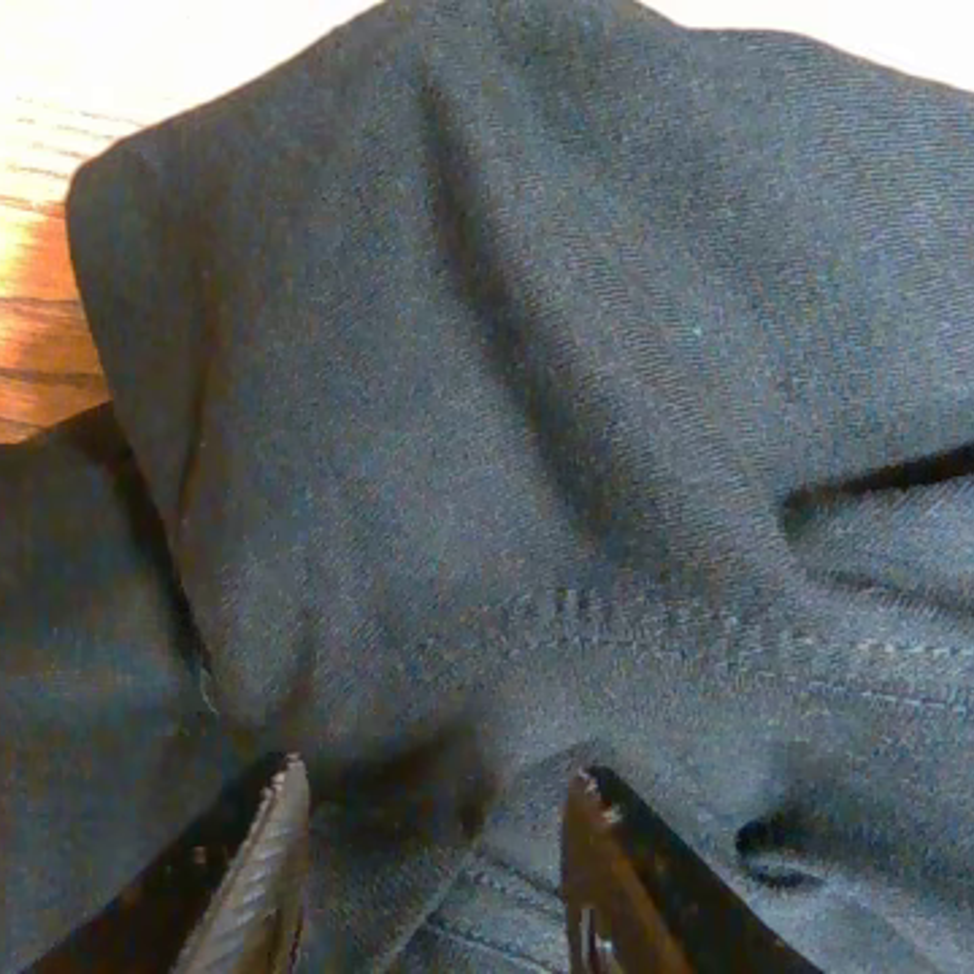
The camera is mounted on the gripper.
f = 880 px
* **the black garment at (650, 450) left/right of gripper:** right
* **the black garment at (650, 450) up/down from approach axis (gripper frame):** up: 0.033 m
